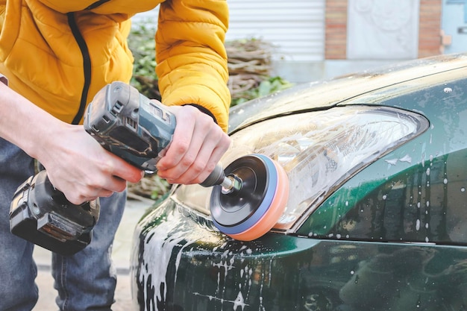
Input: Camera distance of the jacket zipper at (84, 66)?
Output: Roughly 128.1 cm
Input: How much distance lies between the point at (315, 141) and the jacket zipper at (84, 66), point to point?
Output: Roughly 36.6 cm
Input: 70 cm — is the car headlight closer than that to the camera? Answer yes or no.
Output: No
Input: Could you estimate how far the black battery pack is from the camera?
Output: Roughly 116.1 cm
Input: How far is the point at (63, 13) from where the picture was taken?
Output: Roughly 123.0 cm
Input: Now find how far the car headlight at (315, 153) is from the black battery pack at (51, 217).
Output: Roughly 37.6 cm
